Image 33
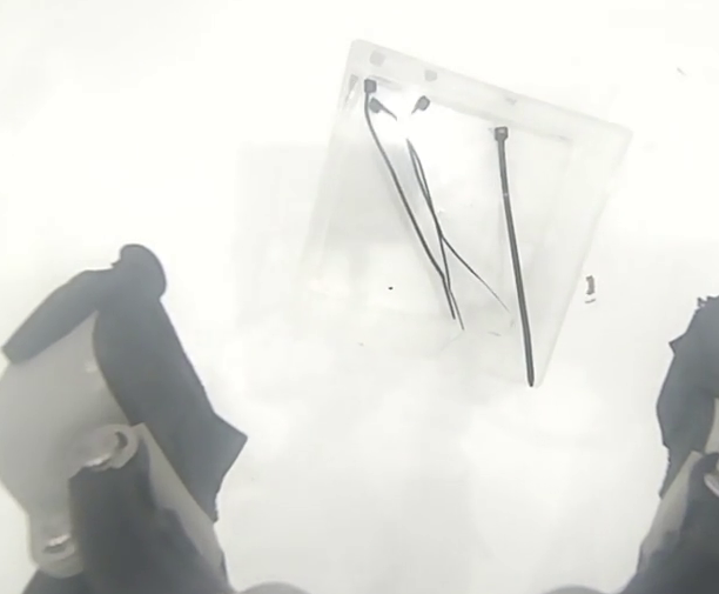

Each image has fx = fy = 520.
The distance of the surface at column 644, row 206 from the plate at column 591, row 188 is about 0.9 inches.
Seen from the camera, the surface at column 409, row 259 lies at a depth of 8.3 inches.
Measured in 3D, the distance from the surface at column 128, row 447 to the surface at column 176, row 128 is 6.0 inches.
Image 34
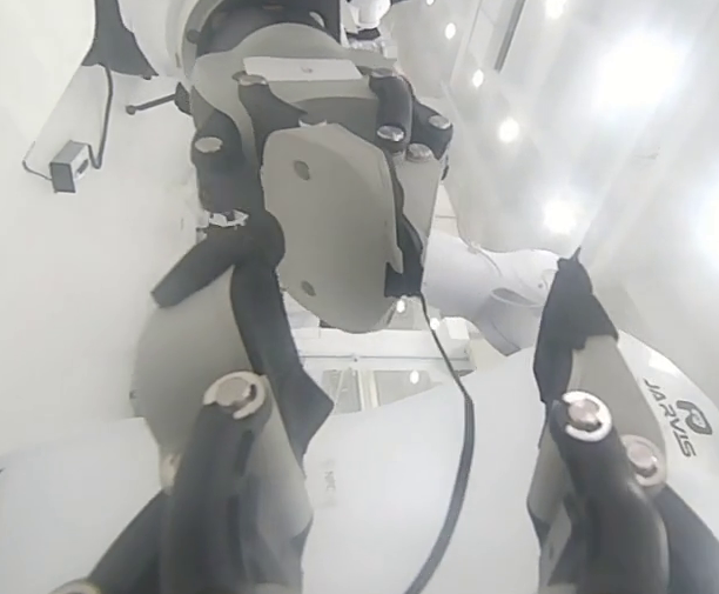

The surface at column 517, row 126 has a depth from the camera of 234.4 inches.
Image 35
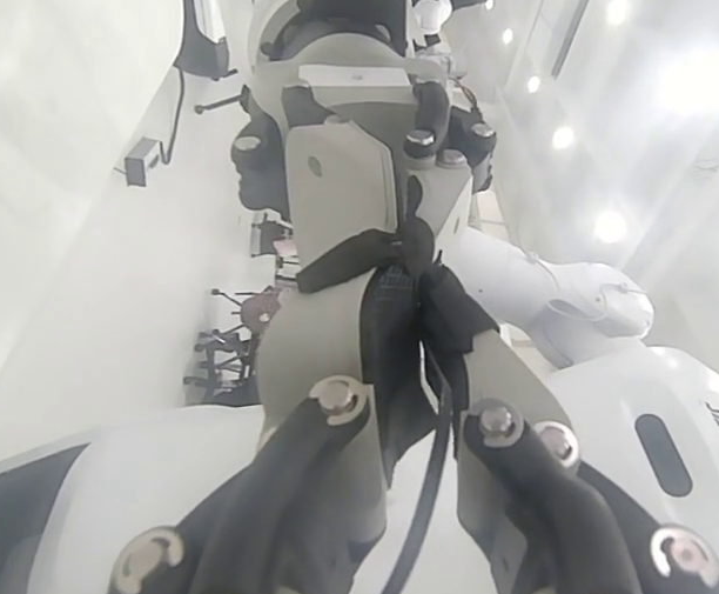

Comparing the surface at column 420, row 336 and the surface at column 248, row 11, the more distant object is the surface at column 248, row 11.
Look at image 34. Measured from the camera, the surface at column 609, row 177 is 190.9 inches away.
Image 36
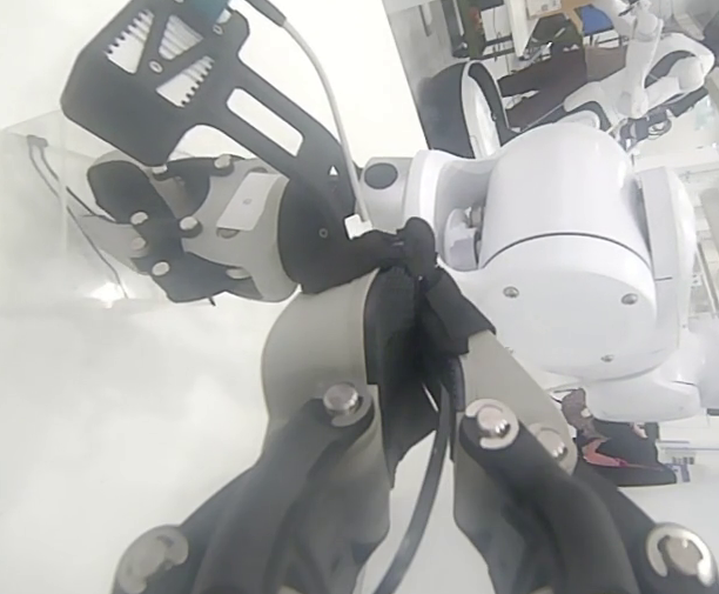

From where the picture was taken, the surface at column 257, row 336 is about 16.9 inches away.
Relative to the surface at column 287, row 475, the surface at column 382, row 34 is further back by 23.6 inches.
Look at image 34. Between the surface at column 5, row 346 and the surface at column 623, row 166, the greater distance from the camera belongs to the surface at column 623, row 166.
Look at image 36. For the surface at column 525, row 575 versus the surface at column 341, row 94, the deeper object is the surface at column 341, row 94.
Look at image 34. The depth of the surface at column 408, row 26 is 280.9 inches.
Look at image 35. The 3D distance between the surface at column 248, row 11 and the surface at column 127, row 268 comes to 96.5 inches.
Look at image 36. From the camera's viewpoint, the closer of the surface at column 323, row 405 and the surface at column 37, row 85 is the surface at column 323, row 405.
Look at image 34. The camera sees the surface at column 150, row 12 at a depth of 10.7 inches.
